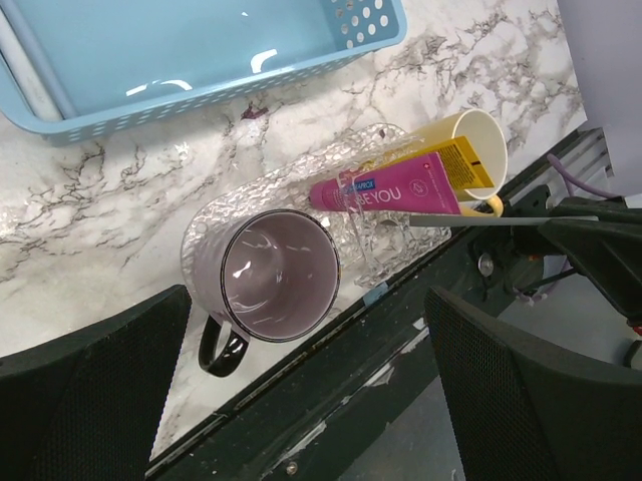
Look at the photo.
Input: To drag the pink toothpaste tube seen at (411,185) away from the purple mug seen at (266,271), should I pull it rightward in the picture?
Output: Yes.
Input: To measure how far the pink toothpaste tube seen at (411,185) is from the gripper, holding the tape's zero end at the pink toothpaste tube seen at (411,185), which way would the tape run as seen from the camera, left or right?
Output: Left.
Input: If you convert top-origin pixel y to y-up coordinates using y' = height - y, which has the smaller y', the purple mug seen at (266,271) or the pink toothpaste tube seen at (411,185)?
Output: The purple mug.
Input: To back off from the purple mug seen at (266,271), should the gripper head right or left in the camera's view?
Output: Right.
